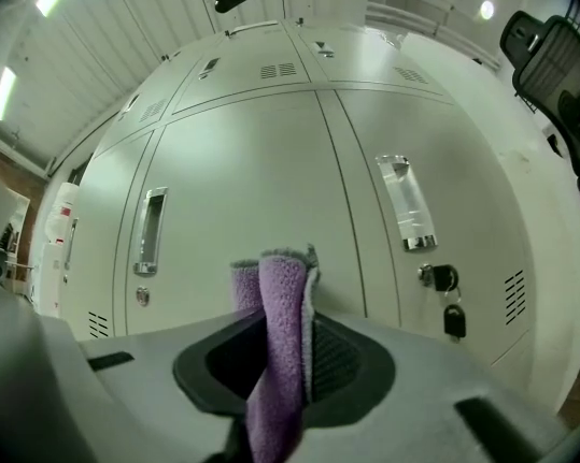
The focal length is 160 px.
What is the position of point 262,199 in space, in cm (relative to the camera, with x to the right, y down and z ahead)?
(-2.7, -3.1, 15.4)

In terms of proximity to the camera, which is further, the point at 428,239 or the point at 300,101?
the point at 300,101

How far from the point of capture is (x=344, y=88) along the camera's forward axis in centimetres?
20.0

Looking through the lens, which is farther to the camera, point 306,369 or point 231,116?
point 231,116

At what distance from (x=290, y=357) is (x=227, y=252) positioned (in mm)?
99

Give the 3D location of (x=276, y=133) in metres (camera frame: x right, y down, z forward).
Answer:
(-0.016, -0.118, 0.178)

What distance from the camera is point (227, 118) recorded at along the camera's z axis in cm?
19.6

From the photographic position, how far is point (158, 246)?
0.489 ft

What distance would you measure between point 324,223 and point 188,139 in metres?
0.22

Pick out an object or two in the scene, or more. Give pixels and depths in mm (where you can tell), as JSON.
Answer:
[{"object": "dangling key", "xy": [454, 319]}, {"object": "purple cloth", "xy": [279, 364], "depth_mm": 84}]

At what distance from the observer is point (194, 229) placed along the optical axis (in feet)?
0.50

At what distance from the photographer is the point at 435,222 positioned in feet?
0.44

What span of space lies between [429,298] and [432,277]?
0.02 metres

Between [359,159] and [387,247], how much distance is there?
0.316 feet

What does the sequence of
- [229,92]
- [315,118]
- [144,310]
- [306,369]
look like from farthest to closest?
1. [229,92]
2. [315,118]
3. [144,310]
4. [306,369]

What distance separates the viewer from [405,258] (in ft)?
0.42

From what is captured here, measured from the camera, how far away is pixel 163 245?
14.9 centimetres

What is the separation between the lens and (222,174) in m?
0.17
